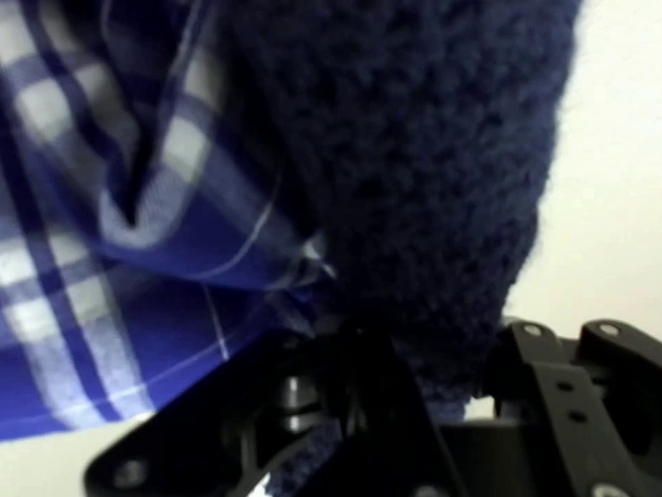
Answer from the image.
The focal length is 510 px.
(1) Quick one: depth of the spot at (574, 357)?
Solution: Approx. 12.4 centimeters
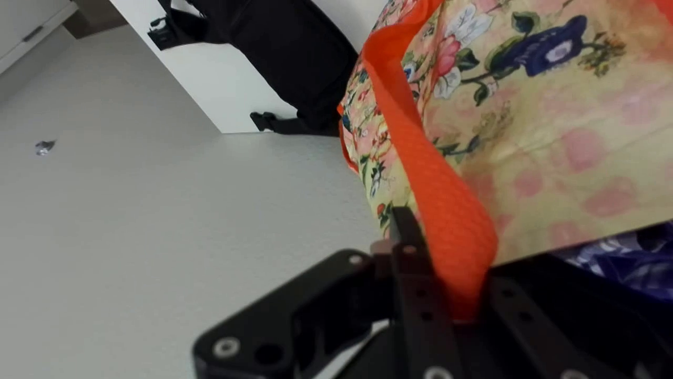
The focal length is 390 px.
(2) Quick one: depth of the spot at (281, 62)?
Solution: Approx. 55.0 centimeters
